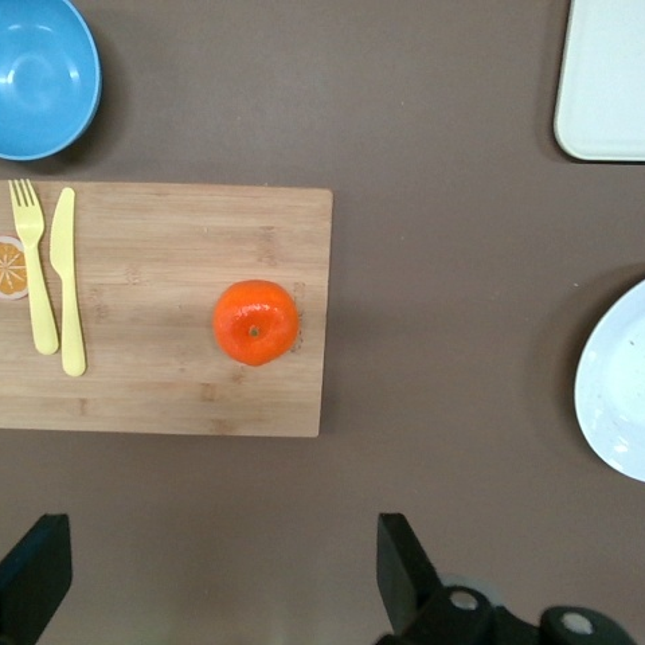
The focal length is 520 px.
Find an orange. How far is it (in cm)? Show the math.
Position in the image: (255, 316)
Opposite edges: (212, 322), (298, 322)
Size in the image = 298 - 212 = 86 px
True size: about 7.2 cm
Distance from the camera = focal length * true size / size in the image = 520 * 7.2 / 86 = 43.5 cm
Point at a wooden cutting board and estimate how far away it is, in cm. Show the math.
Position in the image: (160, 247)
Opposite edges: (148, 431), (156, 184)
Size in the image = sqrt((156 - 148)^2 + (431 - 184)^2) = 247 px
True size: about 23.5 cm
Distance from the camera = focal length * true size / size in the image = 520 * 23.5 / 247 = 49.5 cm
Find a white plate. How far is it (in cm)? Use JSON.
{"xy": [632, 363], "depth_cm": 50.6}
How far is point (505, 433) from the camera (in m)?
0.526
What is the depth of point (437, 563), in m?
0.561
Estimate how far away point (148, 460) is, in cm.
53.1
